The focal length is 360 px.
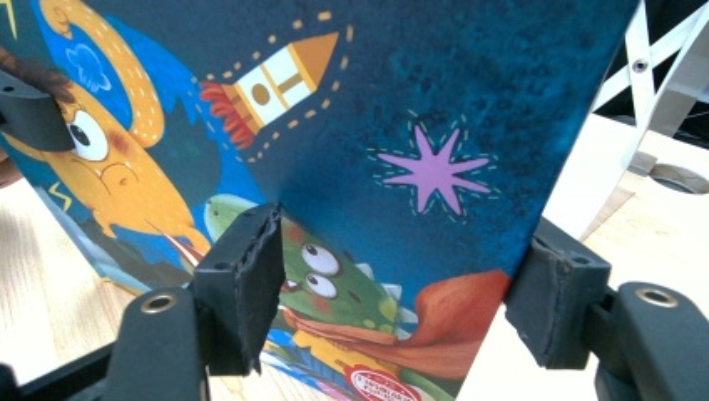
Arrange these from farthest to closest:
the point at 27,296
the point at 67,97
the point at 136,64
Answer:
the point at 27,296
the point at 67,97
the point at 136,64

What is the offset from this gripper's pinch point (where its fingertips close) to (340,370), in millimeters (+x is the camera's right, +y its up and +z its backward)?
(-15, -65, -39)

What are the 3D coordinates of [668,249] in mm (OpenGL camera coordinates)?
(225, -36, -259)

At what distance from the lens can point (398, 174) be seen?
72 mm

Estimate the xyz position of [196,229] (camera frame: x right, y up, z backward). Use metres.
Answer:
(-0.055, -0.010, -0.126)

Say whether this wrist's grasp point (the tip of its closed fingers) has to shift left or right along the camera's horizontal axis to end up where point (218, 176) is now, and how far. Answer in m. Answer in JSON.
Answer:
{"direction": "left", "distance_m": 0.044}

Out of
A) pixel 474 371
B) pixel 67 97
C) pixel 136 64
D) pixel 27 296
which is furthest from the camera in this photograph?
pixel 27 296

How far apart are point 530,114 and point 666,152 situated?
1.378ft

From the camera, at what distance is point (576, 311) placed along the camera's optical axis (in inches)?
2.68

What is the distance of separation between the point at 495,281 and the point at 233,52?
0.236 feet

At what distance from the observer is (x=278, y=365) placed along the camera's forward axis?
0.18m

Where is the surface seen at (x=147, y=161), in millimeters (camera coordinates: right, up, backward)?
(-61, 12, -107)

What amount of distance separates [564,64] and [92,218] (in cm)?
20.1

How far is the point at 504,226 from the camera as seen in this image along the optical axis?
6.9 centimetres

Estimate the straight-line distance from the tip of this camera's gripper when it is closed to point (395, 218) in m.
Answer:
0.03

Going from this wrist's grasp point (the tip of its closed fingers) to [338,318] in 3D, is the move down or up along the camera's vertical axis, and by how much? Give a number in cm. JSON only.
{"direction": "down", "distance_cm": 3.1}

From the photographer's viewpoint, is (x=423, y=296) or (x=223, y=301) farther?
(x=423, y=296)

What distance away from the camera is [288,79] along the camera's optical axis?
0.258ft

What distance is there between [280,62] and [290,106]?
0.01m

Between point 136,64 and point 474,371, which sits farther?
point 474,371

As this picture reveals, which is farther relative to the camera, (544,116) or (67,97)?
(67,97)

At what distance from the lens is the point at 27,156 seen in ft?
0.54

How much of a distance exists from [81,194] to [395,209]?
0.524ft

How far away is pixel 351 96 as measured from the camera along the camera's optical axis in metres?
0.07

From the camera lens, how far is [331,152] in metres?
0.07

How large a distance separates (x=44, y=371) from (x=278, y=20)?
8.68 inches

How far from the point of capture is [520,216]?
6.7 cm
